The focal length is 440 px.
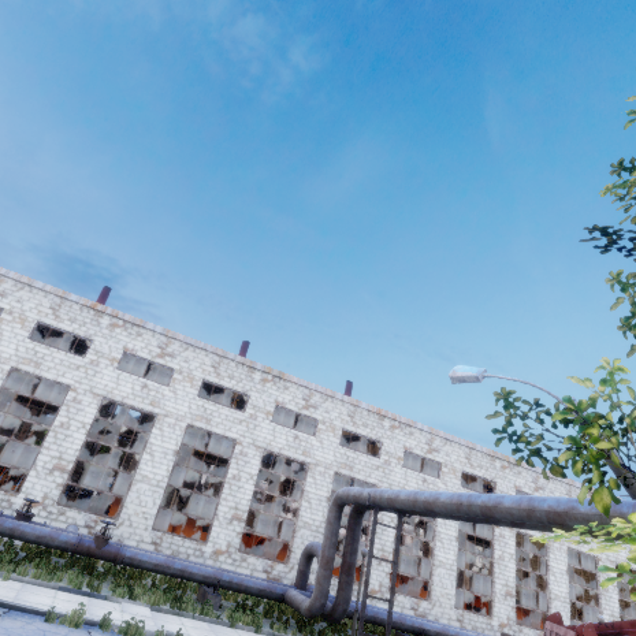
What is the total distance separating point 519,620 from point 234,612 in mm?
24717

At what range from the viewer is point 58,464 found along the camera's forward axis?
786 inches

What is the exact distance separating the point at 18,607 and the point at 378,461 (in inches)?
793

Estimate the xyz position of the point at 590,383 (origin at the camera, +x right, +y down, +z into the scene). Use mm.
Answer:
(2424, 586, 4199)

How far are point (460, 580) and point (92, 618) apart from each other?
46233 mm

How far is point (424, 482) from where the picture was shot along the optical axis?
28.6m

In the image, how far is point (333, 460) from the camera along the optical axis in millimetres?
26253

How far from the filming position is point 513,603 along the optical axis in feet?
94.1

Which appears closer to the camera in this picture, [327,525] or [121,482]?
[327,525]

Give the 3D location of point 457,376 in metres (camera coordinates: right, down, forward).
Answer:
(3.43, 1.47, 11.38)

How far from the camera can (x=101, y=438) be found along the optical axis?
3784 cm

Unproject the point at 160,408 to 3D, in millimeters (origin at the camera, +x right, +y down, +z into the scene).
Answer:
(-8387, 4780, 22763)

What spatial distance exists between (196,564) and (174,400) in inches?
314

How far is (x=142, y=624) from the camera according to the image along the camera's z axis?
12676mm

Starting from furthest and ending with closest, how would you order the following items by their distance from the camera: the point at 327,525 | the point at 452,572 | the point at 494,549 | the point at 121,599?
the point at 494,549 → the point at 452,572 → the point at 327,525 → the point at 121,599

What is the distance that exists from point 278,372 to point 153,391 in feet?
23.5

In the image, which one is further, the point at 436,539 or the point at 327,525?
the point at 436,539

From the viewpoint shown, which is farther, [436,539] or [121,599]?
[436,539]

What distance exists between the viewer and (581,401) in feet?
13.6

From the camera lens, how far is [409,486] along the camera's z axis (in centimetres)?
2798

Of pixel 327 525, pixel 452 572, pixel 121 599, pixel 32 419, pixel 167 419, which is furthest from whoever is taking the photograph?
pixel 32 419

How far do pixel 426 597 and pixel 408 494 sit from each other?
19.9m

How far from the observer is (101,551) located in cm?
1617
